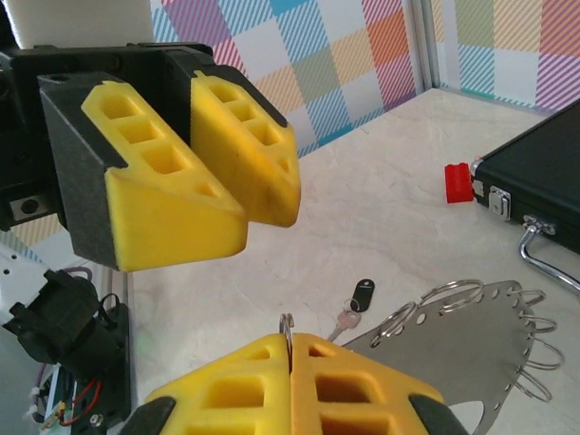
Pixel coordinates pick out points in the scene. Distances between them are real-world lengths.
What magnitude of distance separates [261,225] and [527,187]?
0.38 metres

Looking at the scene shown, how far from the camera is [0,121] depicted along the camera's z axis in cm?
12.0

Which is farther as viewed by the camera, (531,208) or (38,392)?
(38,392)

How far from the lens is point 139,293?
593 millimetres

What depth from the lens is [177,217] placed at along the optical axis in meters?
0.10

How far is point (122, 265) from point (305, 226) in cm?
48.0

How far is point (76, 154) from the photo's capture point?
0.329 ft

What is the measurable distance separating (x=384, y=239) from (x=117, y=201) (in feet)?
1.45

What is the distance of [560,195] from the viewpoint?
0.37 m

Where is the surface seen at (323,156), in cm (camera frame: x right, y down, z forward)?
(6.5, -11.9, 72.9)

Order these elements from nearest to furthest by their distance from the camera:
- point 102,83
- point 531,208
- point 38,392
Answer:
1. point 102,83
2. point 531,208
3. point 38,392

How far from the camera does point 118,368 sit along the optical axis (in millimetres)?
466

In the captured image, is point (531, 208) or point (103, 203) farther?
point (531, 208)

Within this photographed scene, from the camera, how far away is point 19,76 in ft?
0.37

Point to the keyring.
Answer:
[347, 319]

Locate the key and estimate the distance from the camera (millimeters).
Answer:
(362, 294), 439 millimeters

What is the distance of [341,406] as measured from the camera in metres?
0.06

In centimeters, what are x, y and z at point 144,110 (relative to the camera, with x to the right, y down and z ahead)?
(-4.4, -3.2, 11.2)

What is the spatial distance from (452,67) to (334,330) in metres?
0.63
